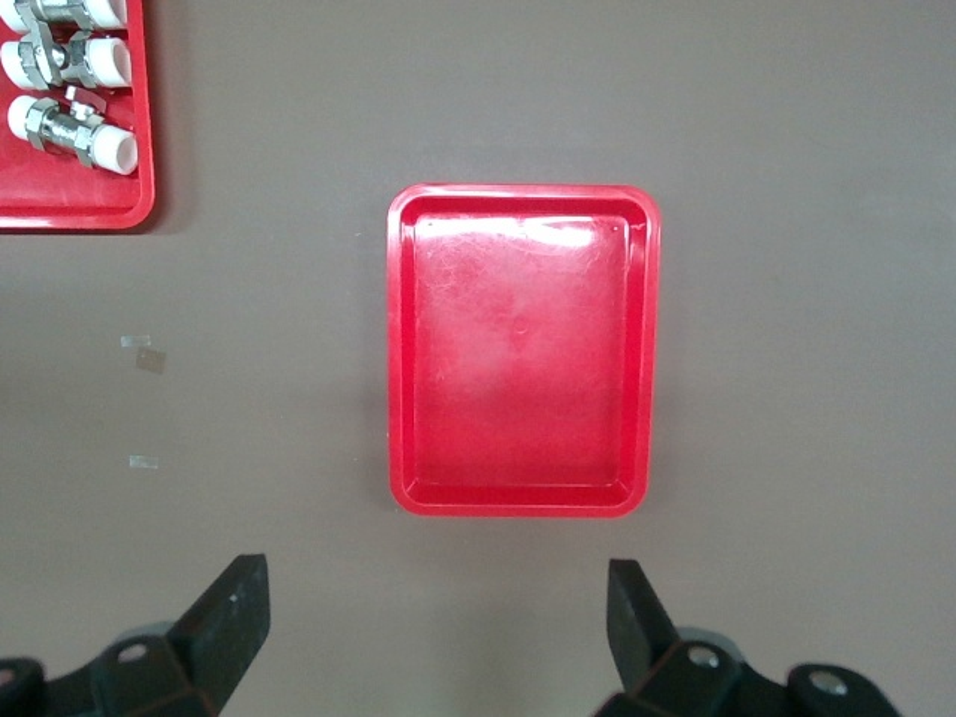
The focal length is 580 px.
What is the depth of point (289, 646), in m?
0.65
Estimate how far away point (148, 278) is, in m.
0.59
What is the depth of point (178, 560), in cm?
63.7
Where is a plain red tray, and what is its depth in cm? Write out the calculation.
Position in the image: (523, 287)
Opposite edges: (523, 185), (523, 516)
Span in the image = 516 − 185 = 331 px
Actual span ≈ 32.8 cm
Distance from the camera = focal length × actual span / span in the image = 580 × 32.8 / 331 = 57.5 cm
